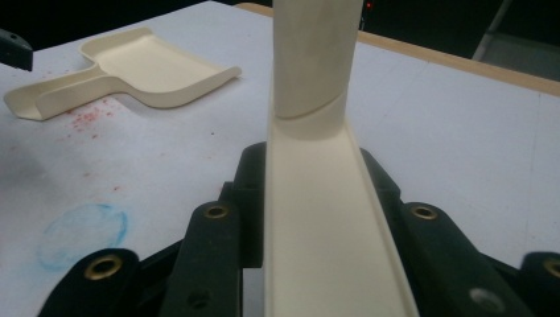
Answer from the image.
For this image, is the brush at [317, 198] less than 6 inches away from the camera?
yes
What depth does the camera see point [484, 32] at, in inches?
51.6
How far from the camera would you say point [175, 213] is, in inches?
7.3
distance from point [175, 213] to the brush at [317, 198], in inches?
5.2
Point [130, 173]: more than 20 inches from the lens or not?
no
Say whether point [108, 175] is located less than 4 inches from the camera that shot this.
no
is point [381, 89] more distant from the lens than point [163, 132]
yes
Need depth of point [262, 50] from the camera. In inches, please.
14.7
